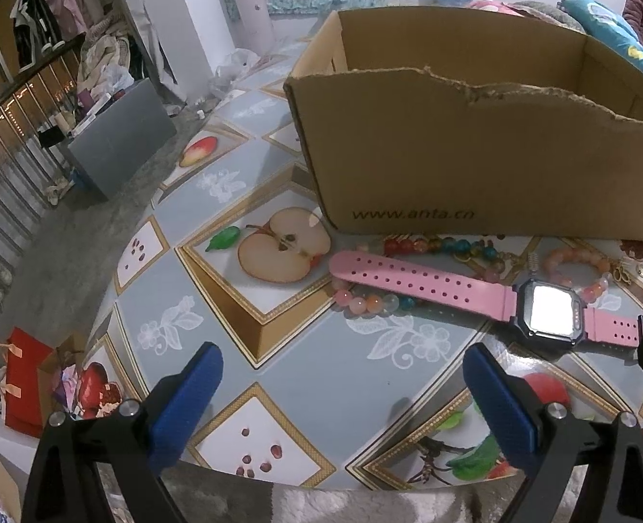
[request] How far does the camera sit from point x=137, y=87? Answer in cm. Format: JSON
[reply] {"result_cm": 111.9}
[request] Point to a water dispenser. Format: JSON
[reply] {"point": null}
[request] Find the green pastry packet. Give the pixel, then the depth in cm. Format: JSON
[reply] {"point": null, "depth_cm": null}
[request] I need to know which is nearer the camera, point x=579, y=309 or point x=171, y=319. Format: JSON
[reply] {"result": "point x=579, y=309"}
